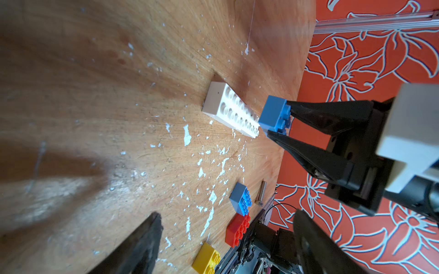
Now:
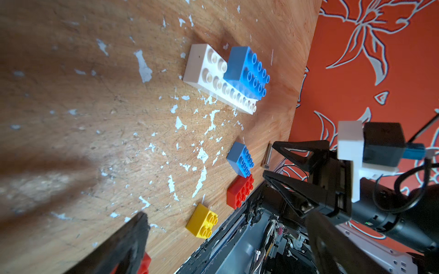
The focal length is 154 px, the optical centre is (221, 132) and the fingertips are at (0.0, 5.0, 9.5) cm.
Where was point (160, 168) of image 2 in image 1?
[183, 211]
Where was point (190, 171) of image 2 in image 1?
[202, 212]
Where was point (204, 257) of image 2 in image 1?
out of view
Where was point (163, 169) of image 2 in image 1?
[185, 212]
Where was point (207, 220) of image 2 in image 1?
[212, 260]
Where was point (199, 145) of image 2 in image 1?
[211, 189]
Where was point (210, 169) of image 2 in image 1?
[216, 208]
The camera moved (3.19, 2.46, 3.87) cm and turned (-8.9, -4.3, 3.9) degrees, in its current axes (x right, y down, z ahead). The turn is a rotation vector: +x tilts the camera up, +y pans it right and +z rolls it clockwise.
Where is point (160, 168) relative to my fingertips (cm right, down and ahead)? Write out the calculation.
Same point in image 1: (183, 211)
Lens distortion: small
With the camera's turn undone = (183, 211) rotated by (8.9, 4.3, -3.9) degrees = (201, 184)
Parallax in x = 201 - 160 = 41 px
Pixels from centre = 201 - 221 = -20 px
Depth = (focal length * move right - pixels from centre * move ahead) / parallax = (154 * 3.19 - (-20) * 3.87) / 41 = (491.26 - (-77.4)) / 41 = 568.66 / 41 = 13.9 cm
Right of the camera: about -5.6 cm
Down from the camera: about 3.1 cm
From the fingertips = (right, down, depth) - fingertips = (-5.6, 3.1, 13.9) - (0.0, 5.0, 9.5) = (-5.6, -1.9, 4.4) cm
Between the fingers? no
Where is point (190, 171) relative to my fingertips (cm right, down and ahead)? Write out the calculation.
Same point in image 1: (202, 212)
Lens distortion: small
With the camera's turn undone = (202, 212) rotated by (8.9, 4.3, -3.9) degrees = (219, 184)
Parallax in x = 219 - 190 = 29 px
Pixels from centre = 219 - 221 = -2 px
Depth = (focal length * move right - pixels from centre * move ahead) / parallax = (154 * 3.19 - (-2) * 3.87) / 29 = (491.26 - (-7.74)) / 29 = 499 / 29 = 17.2 cm
Right of the camera: about -3.5 cm
Down from the camera: about 4.1 cm
From the fingertips = (right, down, depth) - fingertips = (-3.5, 4.1, 17.2) - (0.0, 5.0, 9.5) = (-3.5, -0.9, 7.7) cm
Between the fingers? no
